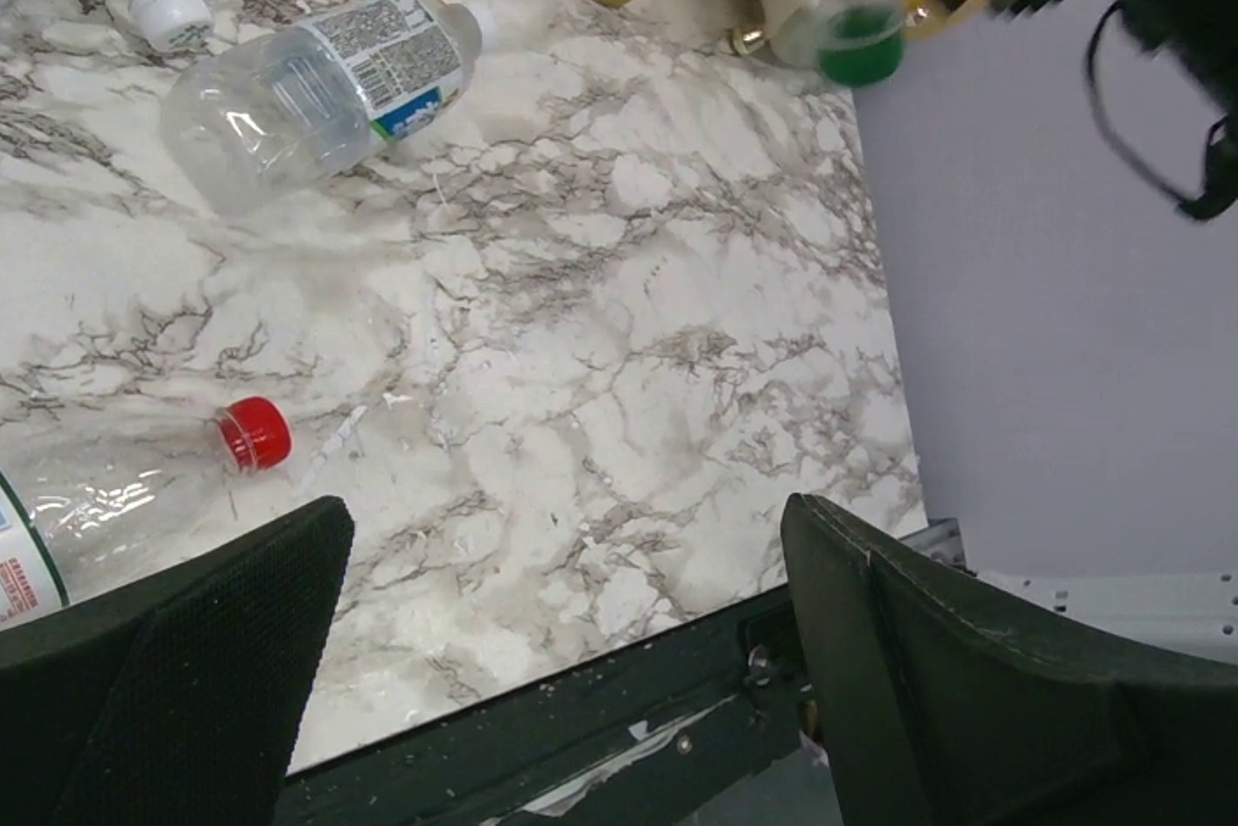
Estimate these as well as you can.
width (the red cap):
2.5 centimetres.
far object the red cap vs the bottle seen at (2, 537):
The red cap.
